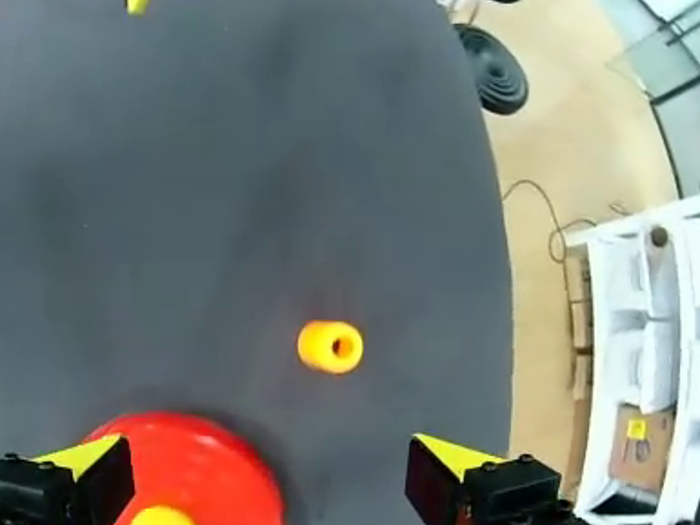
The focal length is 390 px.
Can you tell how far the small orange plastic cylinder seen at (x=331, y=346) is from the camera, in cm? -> The small orange plastic cylinder seen at (x=331, y=346) sits about 22.0cm away.
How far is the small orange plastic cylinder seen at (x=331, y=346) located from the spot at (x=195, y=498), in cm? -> Around 13.7cm.
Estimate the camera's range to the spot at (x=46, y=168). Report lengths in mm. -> The camera is 226mm from the spot at (x=46, y=168).
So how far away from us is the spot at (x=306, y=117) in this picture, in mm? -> Somewhere near 300mm.
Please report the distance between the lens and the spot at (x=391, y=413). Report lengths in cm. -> The depth is 27.7cm.
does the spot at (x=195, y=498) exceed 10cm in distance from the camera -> yep
